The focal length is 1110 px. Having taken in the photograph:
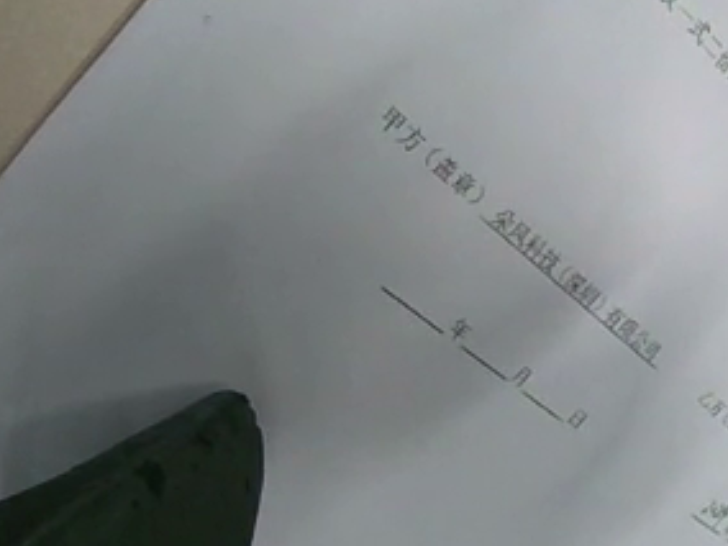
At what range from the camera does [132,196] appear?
0.136 m

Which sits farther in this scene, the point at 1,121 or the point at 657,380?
the point at 657,380

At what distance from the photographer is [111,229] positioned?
0.136m

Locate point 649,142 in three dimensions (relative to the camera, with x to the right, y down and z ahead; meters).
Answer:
(0.043, -0.020, 0.163)

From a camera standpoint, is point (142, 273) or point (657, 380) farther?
point (657, 380)

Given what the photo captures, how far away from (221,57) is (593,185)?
0.192 feet

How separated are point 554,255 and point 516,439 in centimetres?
3.2

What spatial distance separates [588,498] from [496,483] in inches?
0.83

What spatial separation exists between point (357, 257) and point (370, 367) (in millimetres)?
17

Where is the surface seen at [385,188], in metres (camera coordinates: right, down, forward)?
(0.004, -0.011, 0.149)

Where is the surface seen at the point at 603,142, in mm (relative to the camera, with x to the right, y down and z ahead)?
(35, -19, 160)

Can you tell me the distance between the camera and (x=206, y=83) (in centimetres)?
13.4

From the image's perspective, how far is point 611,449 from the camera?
7.28 inches

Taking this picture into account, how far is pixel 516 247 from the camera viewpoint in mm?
161

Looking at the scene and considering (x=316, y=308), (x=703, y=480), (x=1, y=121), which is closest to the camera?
(x=1, y=121)

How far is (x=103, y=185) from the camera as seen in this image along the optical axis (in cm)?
13.4

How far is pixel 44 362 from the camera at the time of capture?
13.9cm

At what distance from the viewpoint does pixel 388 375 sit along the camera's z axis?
160 millimetres

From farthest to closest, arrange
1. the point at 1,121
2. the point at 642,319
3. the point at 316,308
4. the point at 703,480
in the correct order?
1. the point at 703,480
2. the point at 642,319
3. the point at 316,308
4. the point at 1,121

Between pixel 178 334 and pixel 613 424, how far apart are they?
77 millimetres

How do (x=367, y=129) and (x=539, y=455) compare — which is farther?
(x=539, y=455)

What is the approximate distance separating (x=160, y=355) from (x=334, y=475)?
0.033 metres

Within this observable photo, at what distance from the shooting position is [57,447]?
144mm
